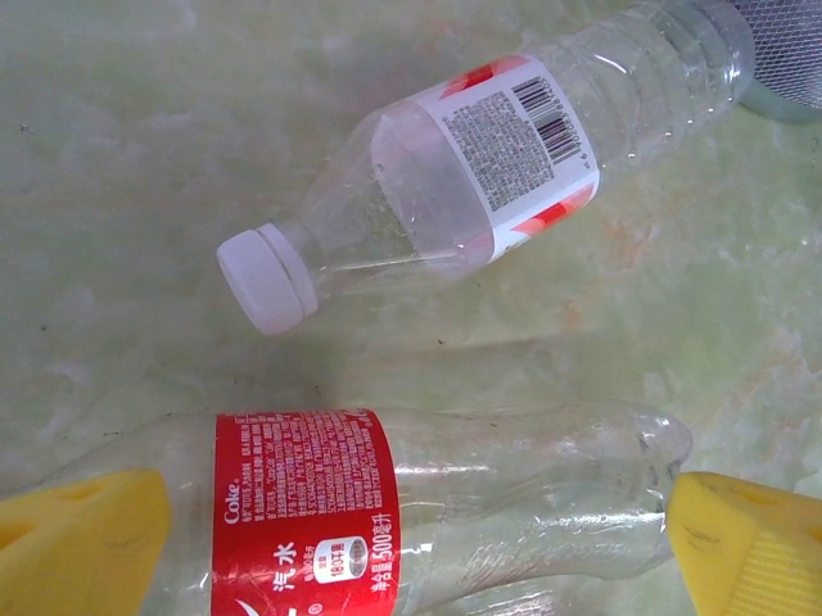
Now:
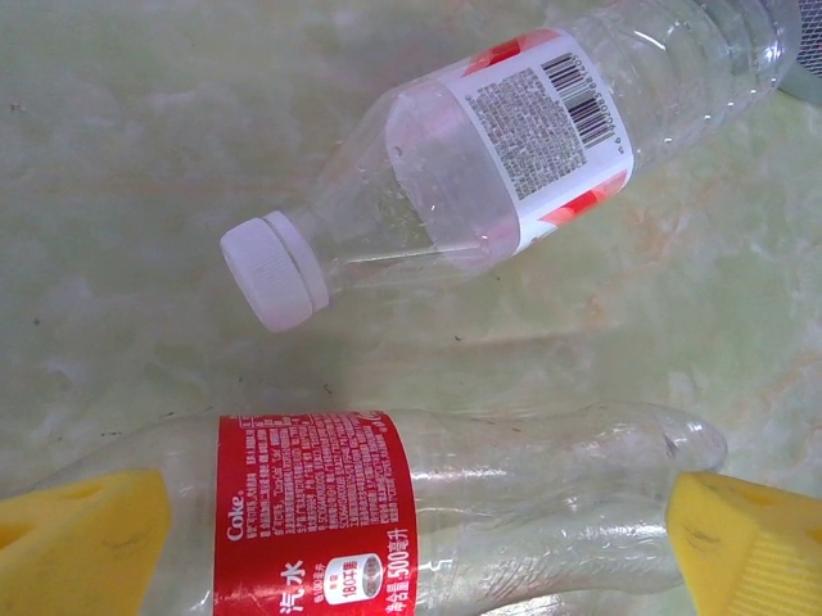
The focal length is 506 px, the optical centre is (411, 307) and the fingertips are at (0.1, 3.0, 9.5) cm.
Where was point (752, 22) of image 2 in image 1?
[708, 47]
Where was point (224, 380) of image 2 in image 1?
[220, 382]
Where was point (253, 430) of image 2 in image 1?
[248, 425]
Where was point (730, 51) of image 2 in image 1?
[689, 73]
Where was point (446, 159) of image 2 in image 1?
[425, 175]
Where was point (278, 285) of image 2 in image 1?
[270, 292]
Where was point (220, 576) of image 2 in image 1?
[218, 557]
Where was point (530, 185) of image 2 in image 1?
[503, 198]
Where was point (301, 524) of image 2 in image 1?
[292, 509]
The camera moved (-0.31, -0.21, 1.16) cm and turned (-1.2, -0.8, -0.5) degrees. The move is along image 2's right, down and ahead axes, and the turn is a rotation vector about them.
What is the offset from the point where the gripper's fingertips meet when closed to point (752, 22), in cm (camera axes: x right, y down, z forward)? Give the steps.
Match in image 1: (708, 47)
Lens distortion: small
With the camera's turn undone = (708, 47) rotated by (1.2, 0.8, 0.5) degrees = (723, 34)
Disparity in x = 723 - 752 = -29 px
Pixels from centre = 723 - 411 = 312 px
Depth = (focal length × move right - pixels from centre × move ahead) / disparity = (506 × (-0.31) - 312 × 1.16) / (-29) = (-156.86 - 361.92) / (-29) = -518.78 / (-29) = 17.9 cm
Right of the camera ≈ 12.2 cm
Down from the camera ≈ -10.2 cm
From the fingertips = (right, down, depth) - fingertips = (12.2, -10.2, 17.9) - (0.1, 3.0, 9.5) = (12.1, -13.2, 8.4) cm
Between the fingers? no
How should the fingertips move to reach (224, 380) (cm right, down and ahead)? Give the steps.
Match in image 1: (220, 382)
Lens distortion: small
With the camera's turn undone = (220, 382) rotated by (1.2, 0.8, 0.5) degrees = (228, 369)
Disparity in y = 369 - 380 = -11 px
Pixels from centre = 369 - 307 = 62 px
Depth = (focal length × move down - pixels from centre × move ahead) / disparity = (506 × (-0.21) - 62 × 1.16) / (-11) = (-106.26 - 71.92) / (-11) = -178.18 / (-11) = 16.2 cm
Right of the camera = (x - centre x) × depth / focal length = (224 - 411) × 16.2 / 506 = -6.0 cm
Down from the camera = (y - centre y) × depth / focal length = (380 - 307) × 16.2 / 506 = 2.3 cm
From the fingertips = (right, down, depth) - fingertips = (-6.0, 2.3, 16.2) - (0.1, 3.0, 9.5) = (-6.1, -0.7, 6.7) cm
Between the fingers? no
